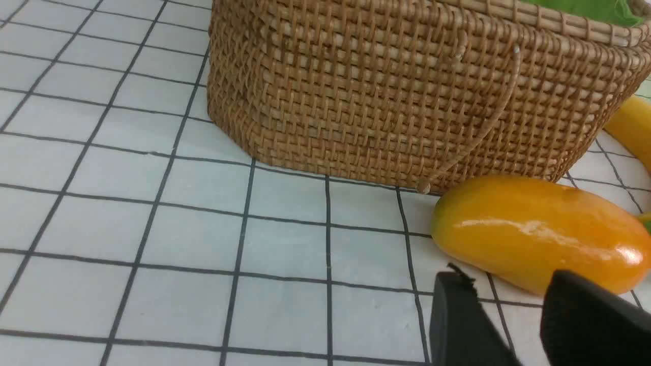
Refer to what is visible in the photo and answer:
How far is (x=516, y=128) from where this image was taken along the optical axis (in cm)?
26.1

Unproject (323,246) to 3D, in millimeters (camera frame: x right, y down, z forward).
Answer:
(-3, 33, 259)

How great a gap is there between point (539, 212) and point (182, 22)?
1.056 feet

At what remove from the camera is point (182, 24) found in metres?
0.39

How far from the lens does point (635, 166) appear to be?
1.313 feet

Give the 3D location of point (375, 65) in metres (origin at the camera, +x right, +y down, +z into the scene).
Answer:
(0.024, -0.063, 0.236)

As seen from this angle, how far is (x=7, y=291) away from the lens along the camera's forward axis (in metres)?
0.20

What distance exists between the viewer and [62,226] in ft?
0.75

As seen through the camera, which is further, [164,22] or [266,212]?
[164,22]

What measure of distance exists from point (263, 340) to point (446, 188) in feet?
0.51

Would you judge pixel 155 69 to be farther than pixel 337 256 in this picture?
Yes

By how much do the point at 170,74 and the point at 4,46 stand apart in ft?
0.37

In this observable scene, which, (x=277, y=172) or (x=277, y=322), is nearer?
(x=277, y=322)

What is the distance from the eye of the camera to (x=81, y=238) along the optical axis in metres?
0.23

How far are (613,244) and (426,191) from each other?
10.6 cm

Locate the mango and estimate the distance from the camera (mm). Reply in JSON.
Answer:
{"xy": [539, 228], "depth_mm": 231}

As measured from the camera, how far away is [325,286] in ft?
0.79

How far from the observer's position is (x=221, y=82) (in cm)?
28.2
